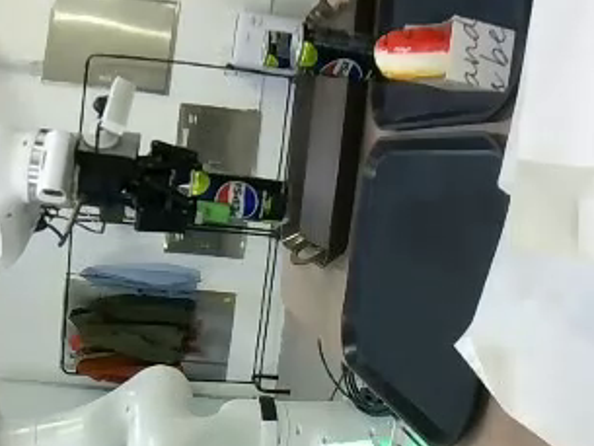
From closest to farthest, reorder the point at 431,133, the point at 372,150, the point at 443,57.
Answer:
the point at 443,57
the point at 431,133
the point at 372,150

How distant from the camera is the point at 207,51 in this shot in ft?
13.387

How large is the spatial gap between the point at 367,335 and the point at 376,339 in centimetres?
3.6

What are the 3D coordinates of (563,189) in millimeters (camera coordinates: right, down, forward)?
(162, -24, 410)

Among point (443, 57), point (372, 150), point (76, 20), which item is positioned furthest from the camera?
point (76, 20)

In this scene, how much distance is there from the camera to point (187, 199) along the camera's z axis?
30.14 inches

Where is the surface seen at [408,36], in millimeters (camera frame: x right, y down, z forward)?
(95, -159, 580)

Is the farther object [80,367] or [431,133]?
[80,367]

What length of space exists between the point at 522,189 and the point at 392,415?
0.672 meters

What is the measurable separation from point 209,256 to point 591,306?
12.802 feet

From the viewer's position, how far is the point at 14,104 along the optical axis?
3992mm

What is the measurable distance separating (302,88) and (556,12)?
0.797 meters

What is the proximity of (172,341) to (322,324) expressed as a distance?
11.270 ft

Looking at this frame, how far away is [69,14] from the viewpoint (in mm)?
3958

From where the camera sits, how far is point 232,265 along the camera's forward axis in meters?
4.252

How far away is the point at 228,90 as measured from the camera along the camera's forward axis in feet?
13.576

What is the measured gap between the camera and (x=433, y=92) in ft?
2.239

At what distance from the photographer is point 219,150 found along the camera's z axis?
13.696 ft

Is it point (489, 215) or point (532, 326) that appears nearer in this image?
point (532, 326)

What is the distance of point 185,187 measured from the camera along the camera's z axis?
0.771 m

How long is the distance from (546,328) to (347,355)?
1.379ft

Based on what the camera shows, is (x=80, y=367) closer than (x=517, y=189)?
No

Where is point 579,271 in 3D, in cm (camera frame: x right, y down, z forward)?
(17.4, 2.5, 40.9)
